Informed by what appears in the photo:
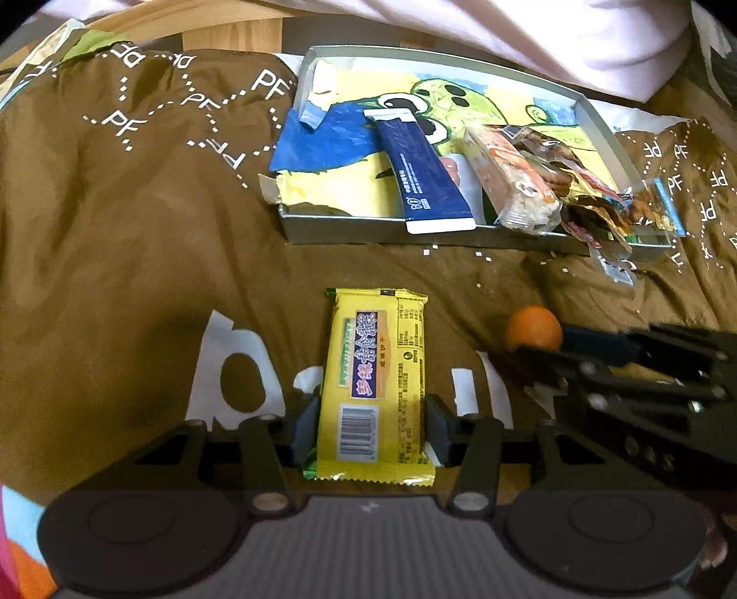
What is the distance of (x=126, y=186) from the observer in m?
0.150

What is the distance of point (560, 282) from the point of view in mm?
237

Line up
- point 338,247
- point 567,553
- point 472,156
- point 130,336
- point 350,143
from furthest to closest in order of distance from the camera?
point 350,143 > point 472,156 > point 338,247 > point 130,336 > point 567,553

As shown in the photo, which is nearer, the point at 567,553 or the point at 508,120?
the point at 567,553

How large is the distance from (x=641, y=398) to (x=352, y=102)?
338 millimetres

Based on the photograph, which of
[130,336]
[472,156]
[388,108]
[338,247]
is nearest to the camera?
[130,336]

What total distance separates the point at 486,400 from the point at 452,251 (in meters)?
0.116

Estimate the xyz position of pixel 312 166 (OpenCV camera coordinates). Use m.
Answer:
(-0.045, -0.119, 0.243)

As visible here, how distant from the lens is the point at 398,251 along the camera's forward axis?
0.759 feet

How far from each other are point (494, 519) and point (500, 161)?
0.723ft

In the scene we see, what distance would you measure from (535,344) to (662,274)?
21.6 cm

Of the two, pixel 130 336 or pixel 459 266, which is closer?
pixel 130 336

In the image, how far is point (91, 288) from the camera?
0.118 metres

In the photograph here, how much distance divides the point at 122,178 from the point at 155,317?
0.105m

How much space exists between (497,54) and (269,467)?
48.1 centimetres

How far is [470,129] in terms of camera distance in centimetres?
25.1

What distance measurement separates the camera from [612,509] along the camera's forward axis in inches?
1.85

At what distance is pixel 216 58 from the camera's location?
0.731 ft

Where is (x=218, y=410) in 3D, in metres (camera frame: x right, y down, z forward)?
(-0.063, 0.037, 0.126)

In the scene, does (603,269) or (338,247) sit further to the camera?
(338,247)

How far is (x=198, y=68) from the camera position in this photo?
0.215 m

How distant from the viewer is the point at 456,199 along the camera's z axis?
21.1 cm

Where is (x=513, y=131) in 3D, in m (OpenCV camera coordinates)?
(0.133, -0.176, 0.264)
